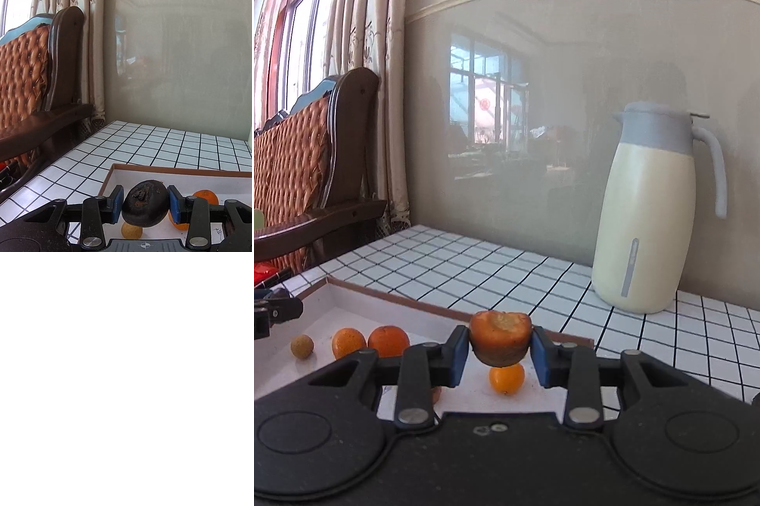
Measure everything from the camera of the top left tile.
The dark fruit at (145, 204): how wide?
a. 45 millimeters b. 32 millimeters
b.
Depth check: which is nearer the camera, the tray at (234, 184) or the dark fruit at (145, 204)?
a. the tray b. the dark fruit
b.
